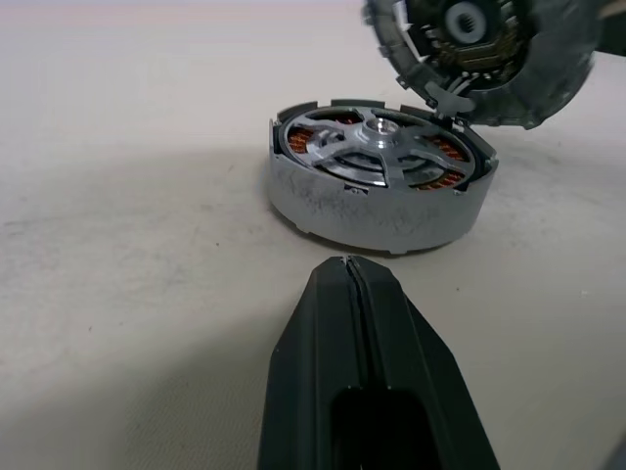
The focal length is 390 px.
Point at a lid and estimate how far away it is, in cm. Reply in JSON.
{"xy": [492, 63], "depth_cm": 14.2}
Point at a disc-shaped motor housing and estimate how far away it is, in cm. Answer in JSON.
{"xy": [366, 175], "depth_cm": 14.6}
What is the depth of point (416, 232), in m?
0.142
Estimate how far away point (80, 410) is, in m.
0.092
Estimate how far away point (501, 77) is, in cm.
14.4
